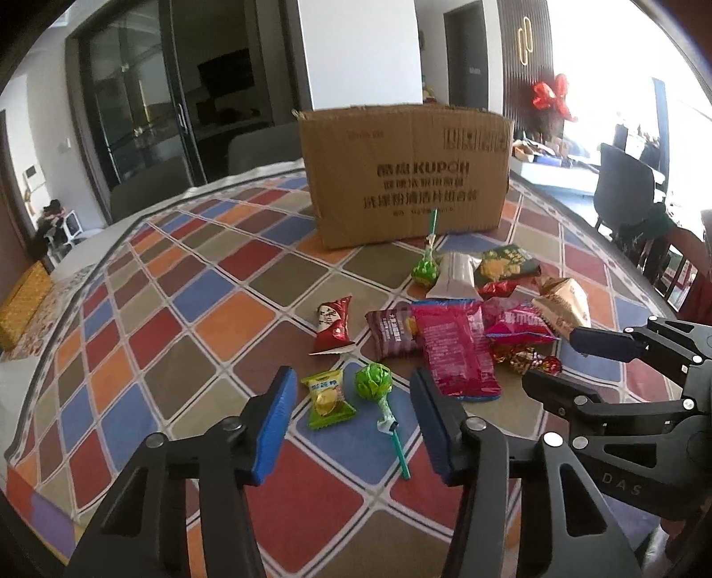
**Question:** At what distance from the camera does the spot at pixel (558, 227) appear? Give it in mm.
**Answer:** About 318 mm.

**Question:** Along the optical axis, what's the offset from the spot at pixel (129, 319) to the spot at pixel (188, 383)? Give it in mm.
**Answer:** About -69 mm.

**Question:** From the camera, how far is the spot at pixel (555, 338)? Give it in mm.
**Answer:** About 153 mm.

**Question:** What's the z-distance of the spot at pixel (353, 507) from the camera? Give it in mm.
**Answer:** About 124 mm.

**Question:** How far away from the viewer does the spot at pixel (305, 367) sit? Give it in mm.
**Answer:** About 201 mm.

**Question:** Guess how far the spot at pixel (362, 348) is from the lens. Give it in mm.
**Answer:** About 209 mm.

